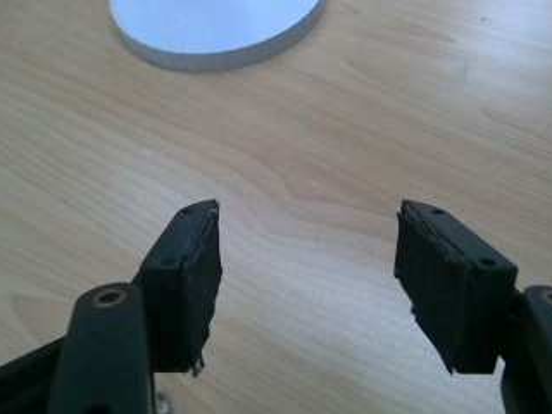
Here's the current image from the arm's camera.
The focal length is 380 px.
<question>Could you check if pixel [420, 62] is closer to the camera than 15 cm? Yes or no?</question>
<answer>No</answer>
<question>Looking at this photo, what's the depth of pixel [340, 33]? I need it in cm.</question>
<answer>26.8</answer>
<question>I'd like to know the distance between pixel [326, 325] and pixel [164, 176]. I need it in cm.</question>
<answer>12.5</answer>
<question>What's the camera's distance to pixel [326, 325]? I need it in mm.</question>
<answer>177</answer>
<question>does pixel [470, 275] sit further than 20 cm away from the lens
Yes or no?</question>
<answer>No</answer>
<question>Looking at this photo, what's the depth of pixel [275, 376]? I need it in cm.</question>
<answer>16.8</answer>
